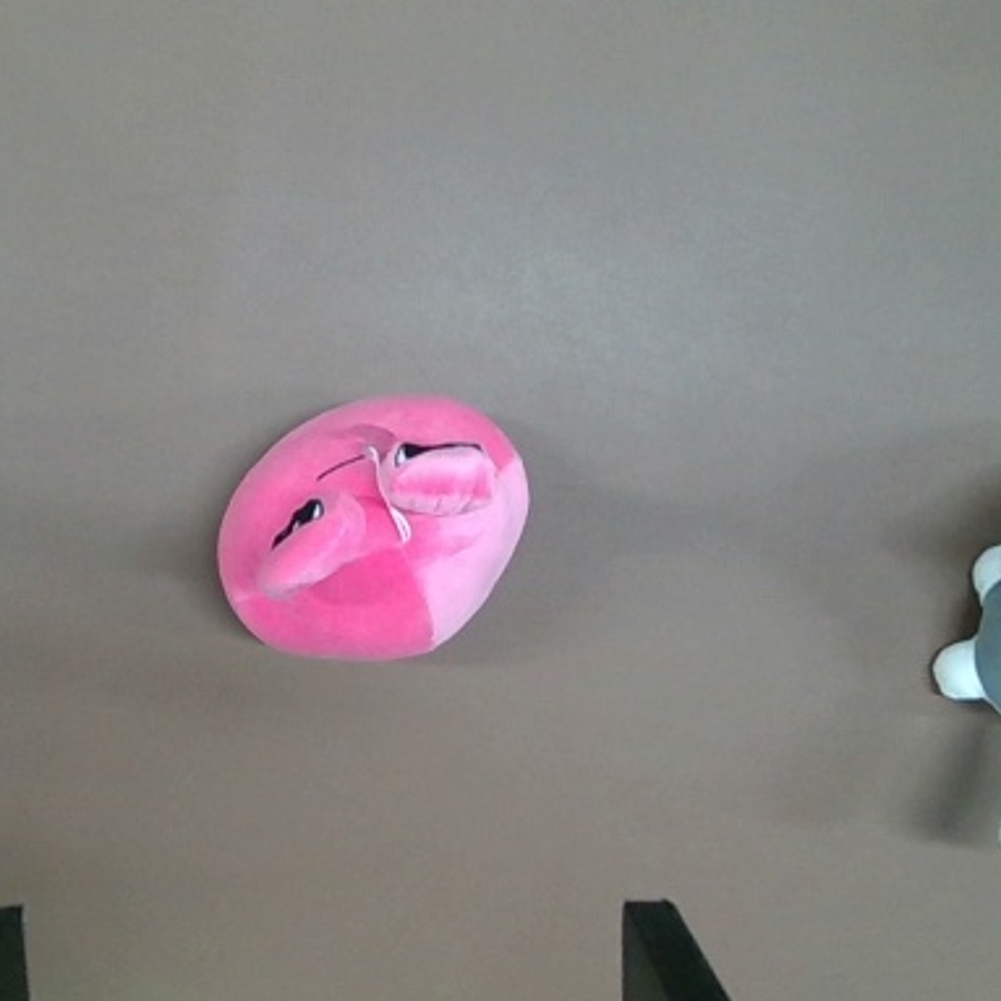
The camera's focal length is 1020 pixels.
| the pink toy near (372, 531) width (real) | 17.7 centimetres |
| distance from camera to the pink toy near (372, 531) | 52.3 centimetres |
